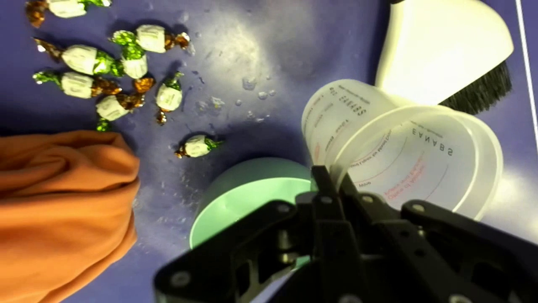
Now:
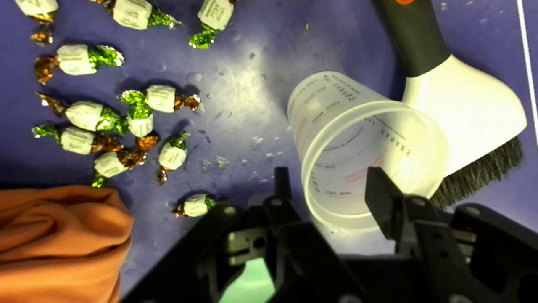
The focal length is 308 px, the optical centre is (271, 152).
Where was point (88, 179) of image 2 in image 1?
[93, 124]
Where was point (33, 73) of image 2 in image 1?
[25, 17]
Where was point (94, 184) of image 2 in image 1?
[99, 128]
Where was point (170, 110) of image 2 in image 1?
[162, 50]
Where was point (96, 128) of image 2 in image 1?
[93, 71]
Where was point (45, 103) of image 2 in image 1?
[42, 49]
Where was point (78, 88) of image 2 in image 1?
[71, 32]
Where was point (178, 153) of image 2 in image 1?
[174, 94]
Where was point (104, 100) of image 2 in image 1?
[97, 43]
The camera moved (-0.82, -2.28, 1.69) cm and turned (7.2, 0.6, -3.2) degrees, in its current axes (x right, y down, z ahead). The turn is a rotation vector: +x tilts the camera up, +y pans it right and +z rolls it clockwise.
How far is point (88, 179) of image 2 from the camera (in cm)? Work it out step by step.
Same point in image 1: (93, 124)
Lens distortion: small
Without the rotation = (93, 124) rotated by (-7.2, -0.6, 3.2) degrees = (90, 153)
Parallax in y = 153 − 179 = -26 px
Pixels from centre = 153 − 152 = 1 px
Depth = (focal length × move down − pixels from centre × move ahead) / parallax = (308 × (-2.28) − 1 × 1.69) / (-26) = (-702.24 − 1.69) / (-26) = -703.93 / (-26) = 27.1 cm
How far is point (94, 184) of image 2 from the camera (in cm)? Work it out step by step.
Same point in image 1: (99, 128)
Lens distortion: small
Without the rotation = (99, 128) rotated by (-7.2, -0.6, 3.2) degrees = (96, 157)
Parallax in y = 157 − 184 = -27 px
Pixels from centre = 157 − 152 = 5 px
Depth = (focal length × move down − pixels from centre × move ahead) / parallax = (308 × (-2.28) − 5 × 1.69) / (-27) = (-702.24 − 8.45) / (-27) = -710.69 / (-27) = 26.3 cm
